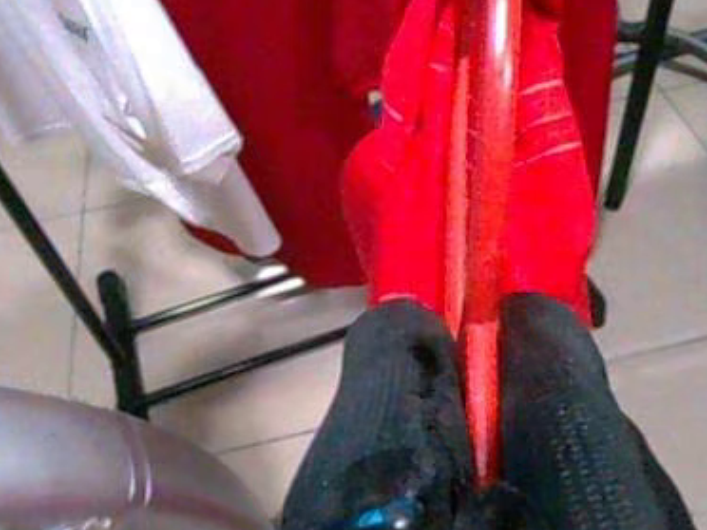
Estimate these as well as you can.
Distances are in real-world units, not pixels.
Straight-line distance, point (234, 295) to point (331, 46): 539 millimeters.
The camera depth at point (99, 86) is 736 millimeters.
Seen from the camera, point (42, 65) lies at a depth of 710 millimeters.
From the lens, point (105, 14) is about 644 millimeters away.
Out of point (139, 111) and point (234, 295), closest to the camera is point (139, 111).
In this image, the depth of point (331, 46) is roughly 732 millimeters.
